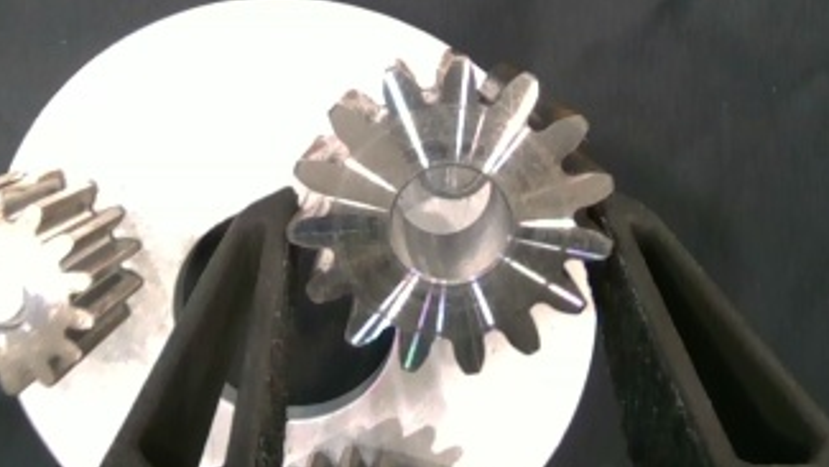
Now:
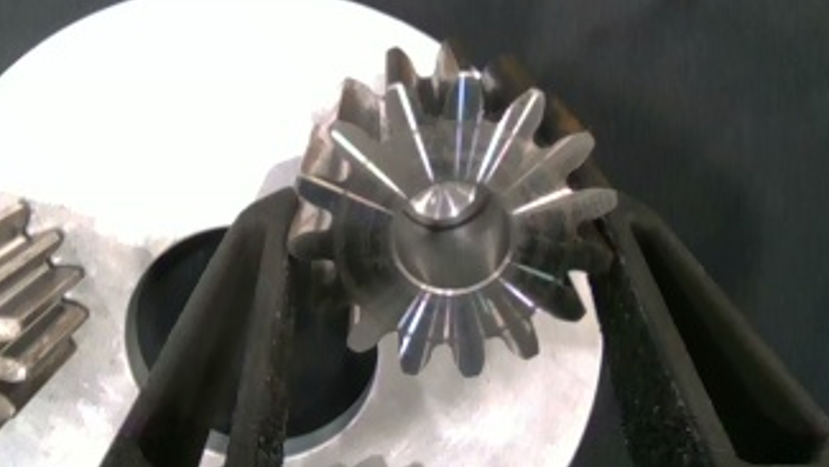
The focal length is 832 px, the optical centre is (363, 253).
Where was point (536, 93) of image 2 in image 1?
[532, 81]
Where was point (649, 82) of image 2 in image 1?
[639, 90]
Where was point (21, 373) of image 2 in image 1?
[89, 322]
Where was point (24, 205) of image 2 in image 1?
[92, 184]
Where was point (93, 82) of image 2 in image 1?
[157, 79]
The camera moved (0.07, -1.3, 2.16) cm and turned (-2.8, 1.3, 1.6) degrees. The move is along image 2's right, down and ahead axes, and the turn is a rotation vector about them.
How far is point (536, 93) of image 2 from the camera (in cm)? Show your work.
Match in image 1: (532, 81)
Lens distortion: small
Corrected for the turn = (532, 81) rotated by (2.8, -1.3, -1.6) degrees = (509, 35)
Disparity in y = 35 − 93 = -58 px
Pixels from centre = 35 − 253 = -218 px
Depth = (focal length × move down − pixels from centre × move ahead) / disparity = (832 × (-1.3) − (-218) × 2.16) / (-58) = (-1081.6 − (-470.88)) / (-58) = -610.72 / (-58) = 10.5 cm
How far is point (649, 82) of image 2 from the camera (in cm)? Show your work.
Match in image 1: (639, 90)
Lens distortion: small
Corrected for the turn = (639, 90) rotated by (2.8, -1.3, -1.6) degrees = (616, 41)
Disparity in y = 41 − 82 = -41 px
Pixels from centre = 41 − 253 = -212 px
Depth = (focal length × move down − pixels from centre × move ahead) / disparity = (832 × (-1.3) − (-212) × 2.16) / (-41) = (-1081.6 − (-457.92)) / (-41) = -623.68 / (-41) = 15.2 cm
